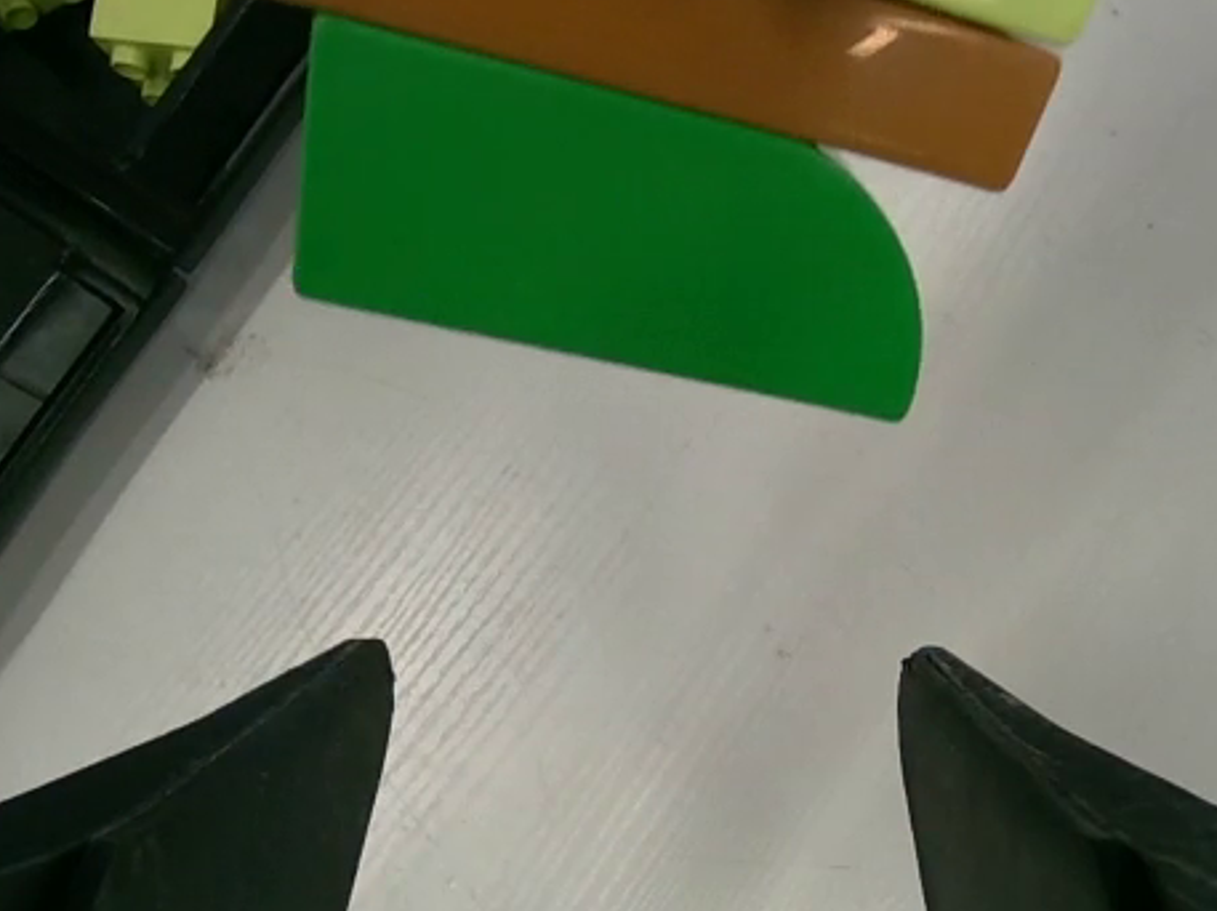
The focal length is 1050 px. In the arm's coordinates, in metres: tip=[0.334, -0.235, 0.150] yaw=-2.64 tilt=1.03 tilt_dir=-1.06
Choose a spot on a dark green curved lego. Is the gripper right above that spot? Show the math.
Dark green curved lego: at (491, 198)
Where the gripper would land: (663, 685)
Error right in the picture: about -0.006 m
Error up in the picture: about 0.029 m
Picture right, in the arm's axes = (cos(yaw), sin(yaw)) = (cos(-2.64), sin(-2.64)) = (-0.877, -0.481)
Picture up, in the arm's axes = (-sin(yaw), cos(yaw)) = (0.481, -0.877)
Move = error right * picture right + error up * picture up = -0.006 * (-0.877, -0.481) + 0.029 * (0.481, -0.877) = (0.019, -0.023) m
Goal = tip + move = (0.334, -0.235) + (0.019, -0.023) = (0.353, -0.258) m
Length of the move = sqrt(0.019^2 + (-0.023)^2) = 0.030 m
Lined up (within 0.02 m)? 0.030 >= 0.02, so no
